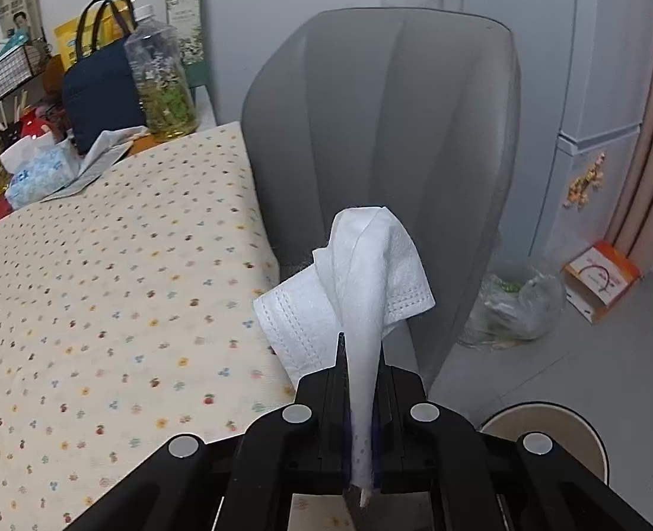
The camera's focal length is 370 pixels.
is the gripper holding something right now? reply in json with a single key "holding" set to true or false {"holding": true}
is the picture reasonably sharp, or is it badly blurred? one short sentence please the picture is reasonably sharp.
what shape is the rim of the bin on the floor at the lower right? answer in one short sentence the rim is round.
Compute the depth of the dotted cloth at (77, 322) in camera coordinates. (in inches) The depth of the dotted cloth at (77, 322) is 10.8 inches.
